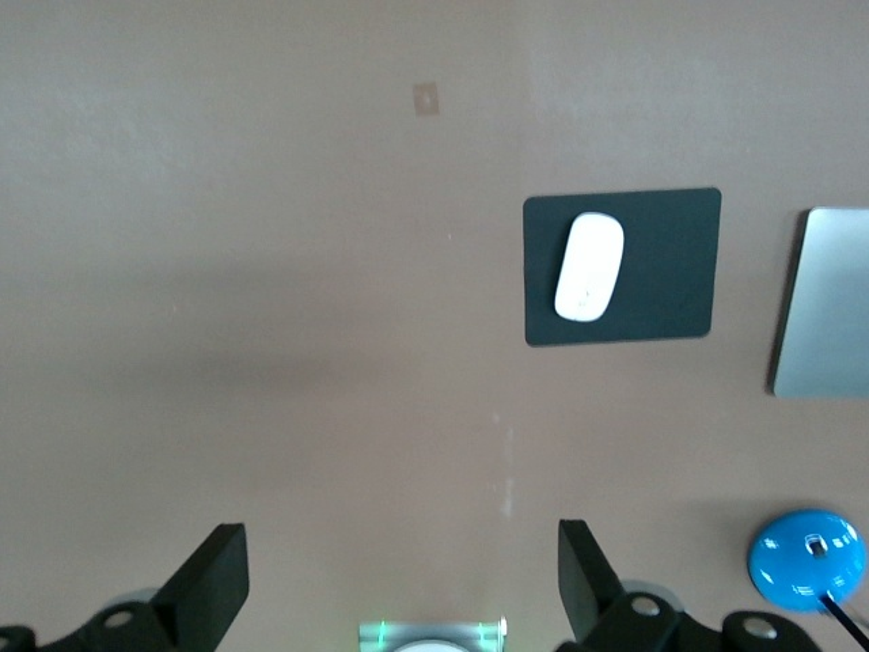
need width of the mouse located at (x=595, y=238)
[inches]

roughly 2.4in

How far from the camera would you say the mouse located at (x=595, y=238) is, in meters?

roughly 0.544m

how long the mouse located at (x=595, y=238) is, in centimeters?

roughly 11.5cm

